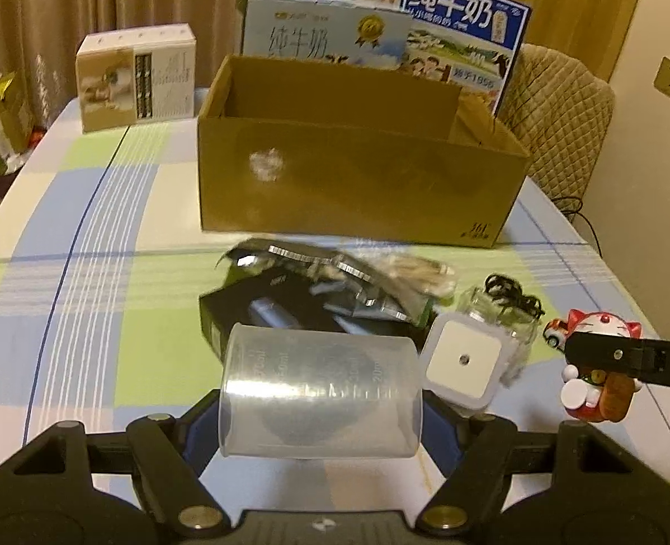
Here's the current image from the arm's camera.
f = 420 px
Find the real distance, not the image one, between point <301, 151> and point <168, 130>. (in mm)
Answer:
The distance is about 314 millimeters.
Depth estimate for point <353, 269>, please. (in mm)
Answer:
I'd estimate 324 millimeters.
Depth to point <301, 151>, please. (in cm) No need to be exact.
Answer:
The depth is 36 centimeters.
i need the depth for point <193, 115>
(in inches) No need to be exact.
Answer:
Somewhere near 23 inches.
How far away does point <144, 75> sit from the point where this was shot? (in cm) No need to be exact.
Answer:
Looks like 52 centimeters.
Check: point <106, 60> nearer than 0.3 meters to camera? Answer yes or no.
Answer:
no
